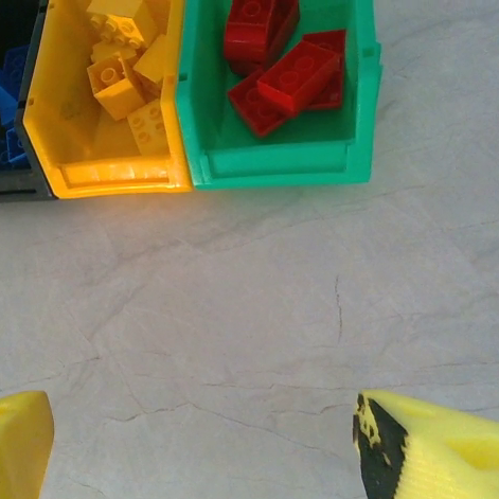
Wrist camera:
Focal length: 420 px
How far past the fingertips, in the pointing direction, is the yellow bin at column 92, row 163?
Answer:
It's 25.1 cm.
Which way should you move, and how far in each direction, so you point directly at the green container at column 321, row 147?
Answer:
Roughly 7.8 cm to the right and 1.7 cm up.
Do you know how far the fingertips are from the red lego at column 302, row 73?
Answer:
approx 25.8 cm
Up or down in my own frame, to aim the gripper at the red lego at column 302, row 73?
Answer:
In the gripper's own frame, the vertical direction toward the red lego at column 302, row 73 is up.
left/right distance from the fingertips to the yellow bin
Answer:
8.2 cm to the left, approximately.
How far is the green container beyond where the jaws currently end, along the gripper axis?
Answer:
It's 20.1 cm.
